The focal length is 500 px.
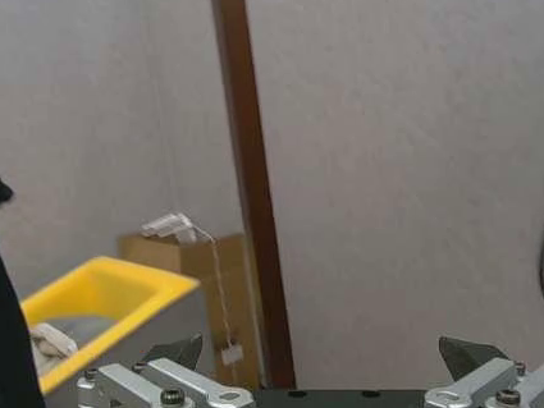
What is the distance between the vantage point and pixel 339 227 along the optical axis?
1.721 metres

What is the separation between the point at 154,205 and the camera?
253.3cm

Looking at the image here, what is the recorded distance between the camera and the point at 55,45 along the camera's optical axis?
2.186 metres

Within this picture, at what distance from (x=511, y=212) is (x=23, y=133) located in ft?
6.256

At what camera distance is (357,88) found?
1.562 m

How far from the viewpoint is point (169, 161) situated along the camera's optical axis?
2555mm

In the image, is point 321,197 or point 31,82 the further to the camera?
point 31,82

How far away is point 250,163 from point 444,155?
0.857 meters

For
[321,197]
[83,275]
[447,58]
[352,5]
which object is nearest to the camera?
[447,58]

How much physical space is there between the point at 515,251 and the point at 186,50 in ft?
5.331

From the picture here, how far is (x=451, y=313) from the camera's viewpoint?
143.1cm

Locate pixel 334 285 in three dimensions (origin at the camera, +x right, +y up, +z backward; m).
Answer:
(0.227, -0.297, -1.792)

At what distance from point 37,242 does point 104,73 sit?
80.8cm

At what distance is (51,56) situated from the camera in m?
2.187

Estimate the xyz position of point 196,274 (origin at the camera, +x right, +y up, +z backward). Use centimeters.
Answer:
(-30.6, -28.8, -205.0)

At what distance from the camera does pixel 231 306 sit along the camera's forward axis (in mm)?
2153

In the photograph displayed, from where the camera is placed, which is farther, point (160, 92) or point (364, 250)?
point (160, 92)

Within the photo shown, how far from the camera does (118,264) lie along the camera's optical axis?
1960mm

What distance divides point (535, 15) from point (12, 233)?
2.054 meters

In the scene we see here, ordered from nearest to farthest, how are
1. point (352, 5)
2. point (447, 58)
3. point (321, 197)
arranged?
point (447, 58) < point (352, 5) < point (321, 197)

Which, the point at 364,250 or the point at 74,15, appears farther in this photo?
the point at 74,15

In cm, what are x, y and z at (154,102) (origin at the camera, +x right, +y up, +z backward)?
(-56.8, 48.8, -249.0)

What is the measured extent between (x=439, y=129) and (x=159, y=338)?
1010 millimetres
